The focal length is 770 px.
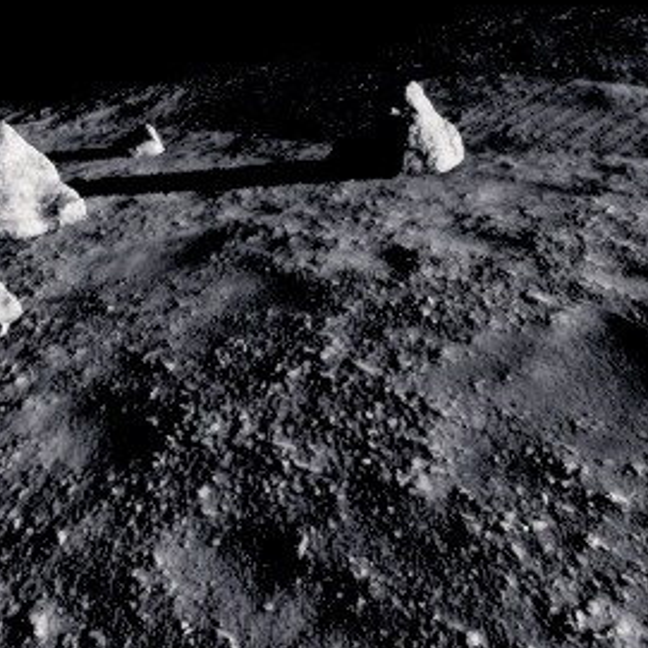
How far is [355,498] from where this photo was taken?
3.69 meters

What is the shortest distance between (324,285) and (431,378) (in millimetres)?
1749

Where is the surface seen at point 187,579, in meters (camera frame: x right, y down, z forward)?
(-0.60, 1.14, 3.23)

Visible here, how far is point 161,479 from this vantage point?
3.92m

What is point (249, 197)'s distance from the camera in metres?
9.42

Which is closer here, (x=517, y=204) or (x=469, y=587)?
(x=469, y=587)

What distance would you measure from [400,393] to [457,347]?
67cm

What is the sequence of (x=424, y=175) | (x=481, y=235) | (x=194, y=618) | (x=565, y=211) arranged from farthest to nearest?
(x=424, y=175)
(x=565, y=211)
(x=481, y=235)
(x=194, y=618)

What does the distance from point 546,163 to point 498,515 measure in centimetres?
763

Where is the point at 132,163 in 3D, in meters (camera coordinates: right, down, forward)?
(-3.08, -2.49, 12.24)

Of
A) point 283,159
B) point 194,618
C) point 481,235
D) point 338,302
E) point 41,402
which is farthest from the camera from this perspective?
point 283,159

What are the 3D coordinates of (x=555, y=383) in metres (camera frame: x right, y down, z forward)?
(1.32, 0.37, 4.58)

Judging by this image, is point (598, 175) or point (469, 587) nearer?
point (469, 587)

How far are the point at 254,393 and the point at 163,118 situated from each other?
13.8 m

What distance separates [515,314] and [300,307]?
1.54 metres

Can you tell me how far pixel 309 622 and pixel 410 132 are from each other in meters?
7.99

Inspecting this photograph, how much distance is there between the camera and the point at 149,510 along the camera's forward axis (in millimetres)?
3691

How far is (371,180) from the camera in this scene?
9.99m

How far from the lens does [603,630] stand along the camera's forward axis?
2902mm

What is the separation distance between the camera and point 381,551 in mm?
3346

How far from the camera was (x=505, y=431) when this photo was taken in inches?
163

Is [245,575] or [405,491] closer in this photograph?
[245,575]

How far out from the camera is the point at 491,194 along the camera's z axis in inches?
350
